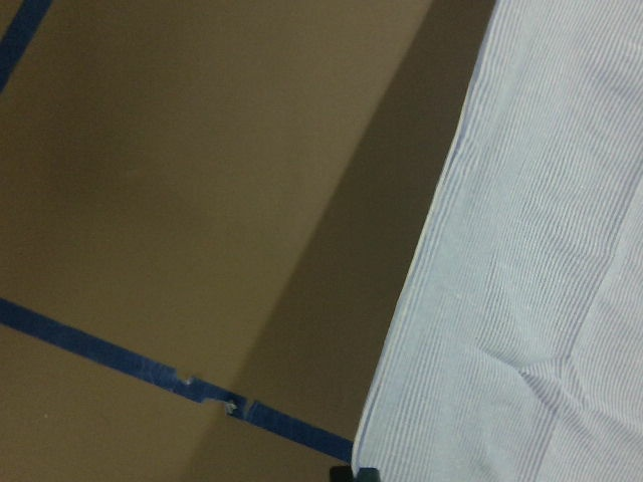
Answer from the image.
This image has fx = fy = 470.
Could you estimate how far the spot at pixel (71, 256) is from the camera? Reply in plain English.
Answer:
It's 20.1 cm away.
Work out how far the spot at pixel (624, 90) is from the camera's viewpoint. Reply in plain English.
Answer:
That's 24.9 cm.
camera-to-spot at pixel (608, 260) minus camera-to-spot at pixel (177, 141)? Reply in plain English.
Answer:
Estimated 3.3 cm.
Is the spot at pixel (367, 241) at less than 10 cm from the camera?
Answer:
No
What's the distance between the spot at pixel (403, 113) and the spot at pixel (624, 90)? Reply in plain English.
Answer:
12.5 cm
Give the depth of the spot at pixel (403, 113) relative to the camera. Reply in plain English.
Answer:
It's 22.9 cm away.
Give me the direct distance from the spot at pixel (71, 256) to the spot at pixel (367, 241). Reply in plain English.
Answer:
Estimated: 13.2 cm.
